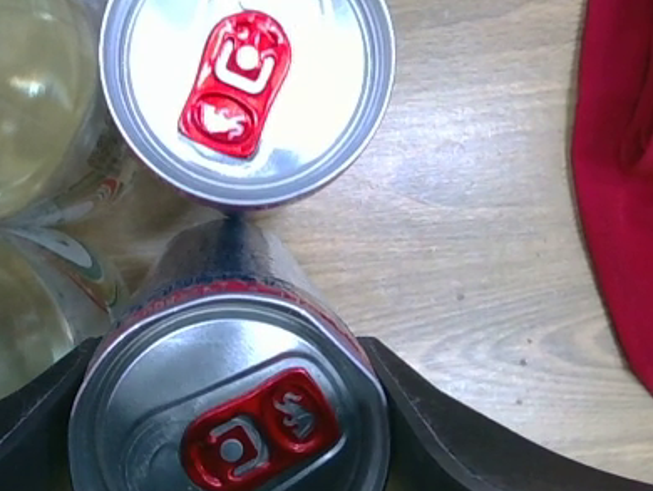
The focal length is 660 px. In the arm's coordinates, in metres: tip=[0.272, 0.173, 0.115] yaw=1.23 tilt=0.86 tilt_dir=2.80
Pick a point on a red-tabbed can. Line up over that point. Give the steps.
Red-tabbed can: at (230, 441)
Spot straight below the gripper: (232, 355)
Offset right in the picture ≈ 0.003 m
Offset up in the picture ≈ -0.008 m
Picture right, in the arm's axes = (cos(yaw), sin(yaw)) = (cos(1.23), sin(1.23)) = (0.334, 0.942)
Picture up, in the arm's axes = (-sin(yaw), cos(yaw)) = (-0.942, 0.334)
Move = offset right * picture right + offset up * picture up = 0.003 * (0.334, 0.942) + (-0.008) * (-0.942, 0.334) = (0.009, 0.000) m
Target = tip + move = (0.272, 0.173) + (0.009, 0.000) = (0.281, 0.173) m
Length of the move = sqrt(0.009^2 + 0.000^2) = 0.009 m
Lined up before moving (within 0.02 m)? 0.009 < 0.02, so yes
